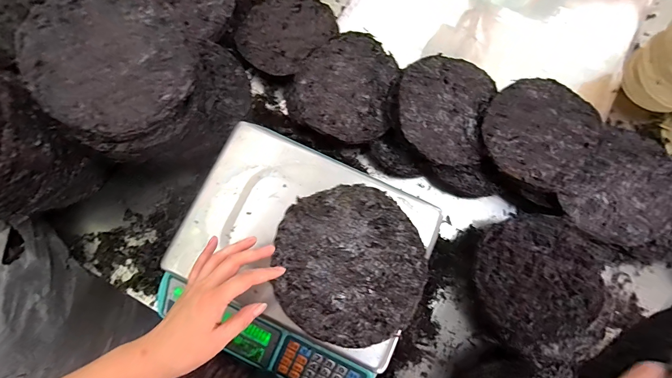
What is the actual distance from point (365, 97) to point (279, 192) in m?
0.265

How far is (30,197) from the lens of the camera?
0.441 metres

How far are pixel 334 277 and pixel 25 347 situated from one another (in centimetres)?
50.3

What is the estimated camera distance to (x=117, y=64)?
432 mm

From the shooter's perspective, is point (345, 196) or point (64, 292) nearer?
point (345, 196)

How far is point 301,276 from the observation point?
42.0cm

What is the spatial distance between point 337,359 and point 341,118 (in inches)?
15.36

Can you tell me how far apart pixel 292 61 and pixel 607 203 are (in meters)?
0.619

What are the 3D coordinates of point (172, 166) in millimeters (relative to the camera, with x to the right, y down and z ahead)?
(-311, -44, 615)

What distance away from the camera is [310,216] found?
43.5 cm

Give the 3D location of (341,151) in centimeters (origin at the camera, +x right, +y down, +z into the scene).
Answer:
(1.1, -7.5, 64.3)

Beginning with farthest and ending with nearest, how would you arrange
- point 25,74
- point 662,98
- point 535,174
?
point 662,98 → point 535,174 → point 25,74

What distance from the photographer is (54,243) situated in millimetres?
576

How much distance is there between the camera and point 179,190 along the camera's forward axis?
61.9 centimetres

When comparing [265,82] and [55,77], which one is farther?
[265,82]

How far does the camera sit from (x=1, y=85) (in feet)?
1.210

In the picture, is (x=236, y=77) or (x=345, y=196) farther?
(x=236, y=77)

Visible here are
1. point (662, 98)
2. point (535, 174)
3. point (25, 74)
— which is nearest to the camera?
point (25, 74)

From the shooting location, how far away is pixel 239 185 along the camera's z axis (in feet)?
1.511

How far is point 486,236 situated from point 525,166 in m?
0.142

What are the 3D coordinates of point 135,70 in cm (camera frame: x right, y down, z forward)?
(-26.7, -15.8, 43.1)

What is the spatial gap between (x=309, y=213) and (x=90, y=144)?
31.2 cm

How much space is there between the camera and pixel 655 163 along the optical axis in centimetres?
56.3
